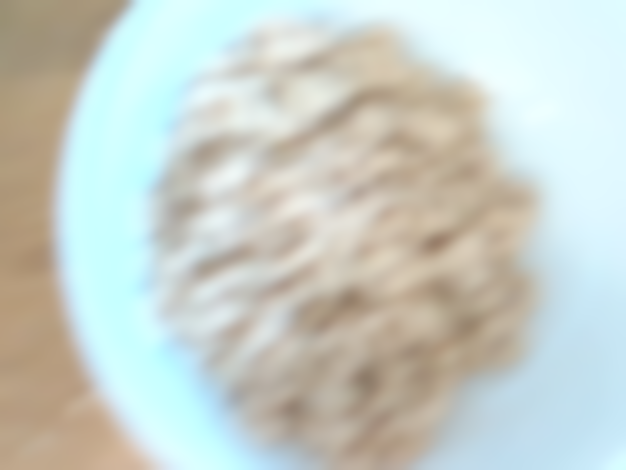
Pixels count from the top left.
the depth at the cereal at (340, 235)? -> The cereal at (340, 235) appears at a camera distance of 0.318m.
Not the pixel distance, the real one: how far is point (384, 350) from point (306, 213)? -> Between point (384, 350) and point (306, 213), the distance is 0.039m.
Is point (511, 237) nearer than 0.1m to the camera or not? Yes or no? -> No
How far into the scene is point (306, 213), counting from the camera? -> Point (306, 213) sits 0.319m from the camera.
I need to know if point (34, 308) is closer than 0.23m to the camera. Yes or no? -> No
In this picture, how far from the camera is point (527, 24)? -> Point (527, 24) has a depth from the camera of 0.321m.
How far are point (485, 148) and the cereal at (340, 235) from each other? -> Straight-line distance, point (485, 148) to the cereal at (340, 235): 0.047m.
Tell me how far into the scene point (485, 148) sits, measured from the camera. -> The depth of point (485, 148) is 0.333m.
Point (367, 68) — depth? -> Judging by eye, point (367, 68) is 0.335m from the camera.
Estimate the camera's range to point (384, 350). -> Relative to the camera, point (384, 350) sits at a depth of 0.317m.
